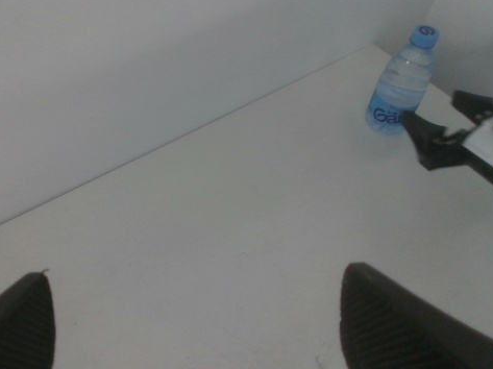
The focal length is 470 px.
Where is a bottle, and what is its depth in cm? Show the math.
Pixel: (399, 81)
Opposite edges: (377, 131), (433, 29)
Size in pixels = √((433 − 377)² + (131 − 29)²) = 116 px
True size ≈ 15.7 cm
Distance from the camera = focal length × true size / size in pixels = 470 × 15.7 / 116 = 63.6 cm
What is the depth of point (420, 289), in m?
0.569
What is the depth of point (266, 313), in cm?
56.2
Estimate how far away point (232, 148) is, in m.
0.736
